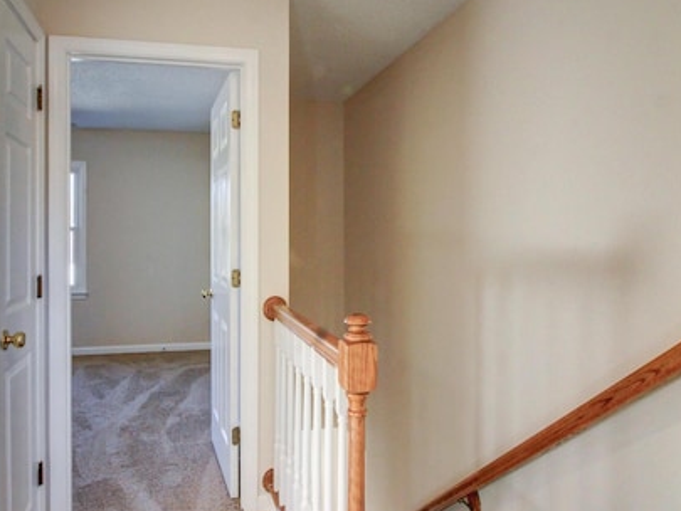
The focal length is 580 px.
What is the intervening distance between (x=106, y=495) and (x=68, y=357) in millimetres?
796

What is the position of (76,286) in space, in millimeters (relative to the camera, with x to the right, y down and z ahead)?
(-2762, 331, 6091)

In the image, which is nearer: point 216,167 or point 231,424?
point 231,424

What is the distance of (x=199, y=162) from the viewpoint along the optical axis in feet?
21.2

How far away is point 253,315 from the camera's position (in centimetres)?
251

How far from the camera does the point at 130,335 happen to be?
6310 millimetres

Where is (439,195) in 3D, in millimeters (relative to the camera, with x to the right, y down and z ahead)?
(555, -331, 3245)

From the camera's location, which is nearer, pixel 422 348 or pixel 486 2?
pixel 486 2

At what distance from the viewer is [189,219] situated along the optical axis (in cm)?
646

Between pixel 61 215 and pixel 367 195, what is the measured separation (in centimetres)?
251

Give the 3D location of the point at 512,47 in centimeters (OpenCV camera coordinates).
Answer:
(74, -90, 253)

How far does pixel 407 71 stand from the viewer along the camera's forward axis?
366cm

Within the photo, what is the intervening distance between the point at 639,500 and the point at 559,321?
26.4 inches

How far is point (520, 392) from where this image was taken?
2.41 meters

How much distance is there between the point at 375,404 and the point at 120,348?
11.2 feet

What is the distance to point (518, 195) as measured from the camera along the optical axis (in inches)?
97.6

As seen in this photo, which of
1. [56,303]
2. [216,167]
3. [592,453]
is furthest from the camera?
[216,167]

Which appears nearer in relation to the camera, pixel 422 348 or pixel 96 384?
pixel 422 348

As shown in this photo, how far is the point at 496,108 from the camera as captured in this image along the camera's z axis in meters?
2.66

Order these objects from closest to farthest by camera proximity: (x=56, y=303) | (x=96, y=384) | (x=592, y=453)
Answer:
(x=592, y=453) < (x=56, y=303) < (x=96, y=384)

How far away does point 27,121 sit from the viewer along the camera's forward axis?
212 cm

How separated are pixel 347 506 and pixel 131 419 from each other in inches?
115

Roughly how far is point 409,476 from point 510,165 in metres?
2.02
